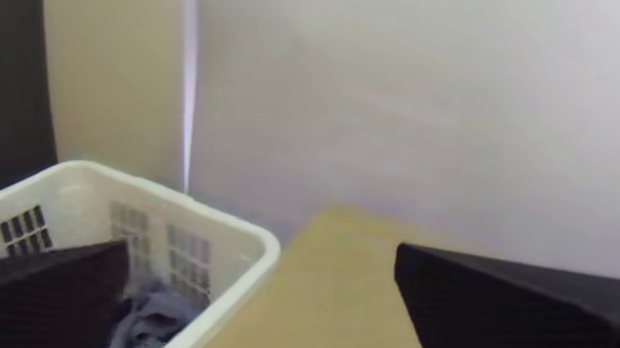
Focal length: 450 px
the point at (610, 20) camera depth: 0.484 meters
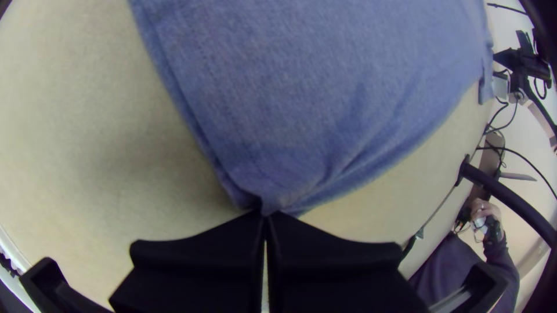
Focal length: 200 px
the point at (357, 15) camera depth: 0.085 meters
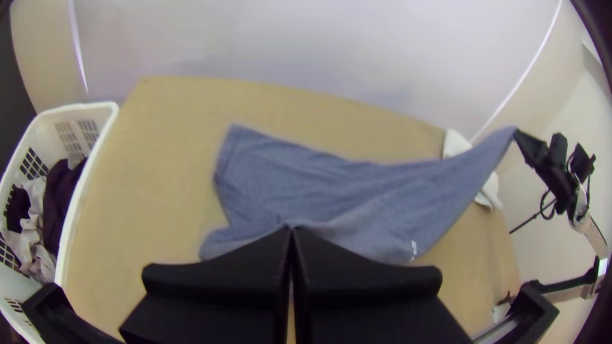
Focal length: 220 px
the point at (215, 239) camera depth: 0.292 meters
